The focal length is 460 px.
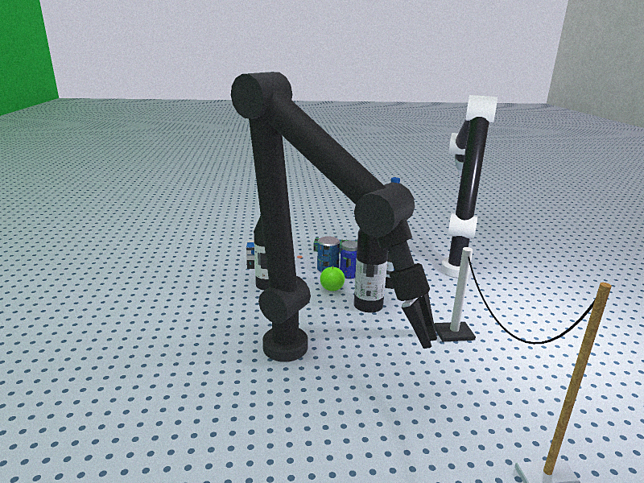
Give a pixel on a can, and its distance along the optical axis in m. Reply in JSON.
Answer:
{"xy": [328, 253], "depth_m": 1.522}

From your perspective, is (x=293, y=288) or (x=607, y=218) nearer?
(x=293, y=288)

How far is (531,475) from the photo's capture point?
83.7 centimetres

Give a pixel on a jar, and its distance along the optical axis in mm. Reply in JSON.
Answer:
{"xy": [348, 258], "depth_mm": 1494}

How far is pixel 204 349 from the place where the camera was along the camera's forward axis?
1170 millimetres

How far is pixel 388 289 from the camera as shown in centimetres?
147.3

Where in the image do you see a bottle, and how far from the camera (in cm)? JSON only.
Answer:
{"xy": [369, 274], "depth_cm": 129.5}

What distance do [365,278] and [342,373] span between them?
30.3cm

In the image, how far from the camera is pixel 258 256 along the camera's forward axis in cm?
140.7

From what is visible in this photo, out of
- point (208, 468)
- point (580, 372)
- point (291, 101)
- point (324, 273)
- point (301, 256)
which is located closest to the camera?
point (580, 372)

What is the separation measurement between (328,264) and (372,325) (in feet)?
1.05

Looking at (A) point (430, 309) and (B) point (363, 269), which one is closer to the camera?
(A) point (430, 309)

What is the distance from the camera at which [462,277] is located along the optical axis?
1.18 m

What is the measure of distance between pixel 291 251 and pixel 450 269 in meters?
0.70

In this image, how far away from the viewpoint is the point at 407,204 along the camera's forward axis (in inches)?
35.52

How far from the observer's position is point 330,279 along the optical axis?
141.4 centimetres

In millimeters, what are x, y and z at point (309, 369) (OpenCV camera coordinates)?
(-30, 306, 1112)

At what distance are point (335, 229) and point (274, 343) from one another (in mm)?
853

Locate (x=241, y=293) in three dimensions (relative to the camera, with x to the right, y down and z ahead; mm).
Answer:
(-249, 160, 1428)

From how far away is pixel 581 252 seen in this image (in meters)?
1.77
